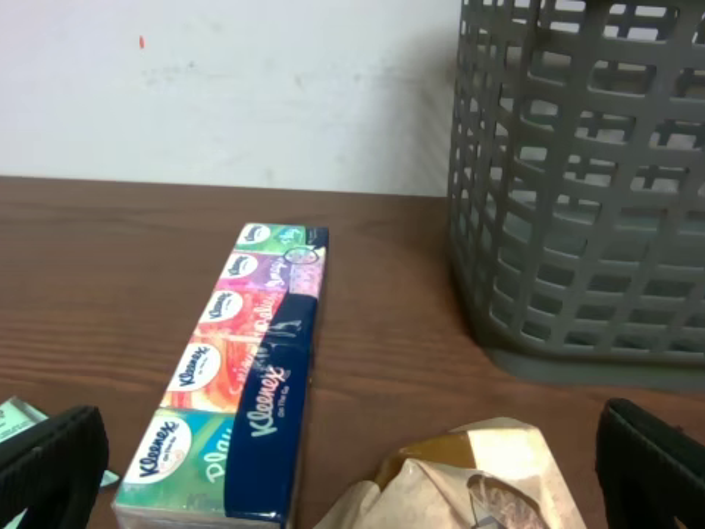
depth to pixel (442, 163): 60.2cm
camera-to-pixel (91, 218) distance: 50.9cm
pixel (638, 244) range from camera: 26.6cm
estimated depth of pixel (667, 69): 21.1cm
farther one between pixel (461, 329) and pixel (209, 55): pixel (209, 55)
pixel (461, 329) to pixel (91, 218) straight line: 40.6cm
